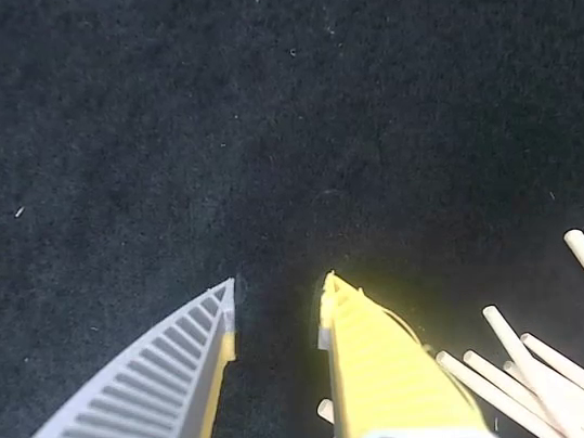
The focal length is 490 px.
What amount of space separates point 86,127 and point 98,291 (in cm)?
4.9

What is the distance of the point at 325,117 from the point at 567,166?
3.15 inches

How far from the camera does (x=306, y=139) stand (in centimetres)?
15.3

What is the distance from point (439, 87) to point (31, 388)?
155mm

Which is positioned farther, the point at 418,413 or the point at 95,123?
the point at 95,123

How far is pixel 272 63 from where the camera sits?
151 mm

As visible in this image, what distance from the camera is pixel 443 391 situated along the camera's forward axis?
0.091 meters

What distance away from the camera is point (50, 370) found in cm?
14.8

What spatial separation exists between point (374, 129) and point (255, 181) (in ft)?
0.133

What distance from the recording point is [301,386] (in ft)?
0.507

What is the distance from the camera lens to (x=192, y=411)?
0.092 metres

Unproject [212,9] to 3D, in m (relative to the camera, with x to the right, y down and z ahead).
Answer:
(-0.024, -0.063, 0.149)

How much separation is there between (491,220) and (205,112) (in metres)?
0.096

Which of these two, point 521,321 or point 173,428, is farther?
point 521,321

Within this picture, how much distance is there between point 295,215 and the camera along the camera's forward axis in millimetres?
153

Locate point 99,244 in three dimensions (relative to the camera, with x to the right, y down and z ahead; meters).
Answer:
(-0.058, 0.008, 0.148)

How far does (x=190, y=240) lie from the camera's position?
150mm

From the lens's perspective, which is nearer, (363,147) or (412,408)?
(412,408)

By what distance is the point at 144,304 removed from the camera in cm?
15.0

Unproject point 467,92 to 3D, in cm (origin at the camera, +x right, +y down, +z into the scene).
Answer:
(5.5, -4.0, 15.7)

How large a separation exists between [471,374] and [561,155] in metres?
0.076
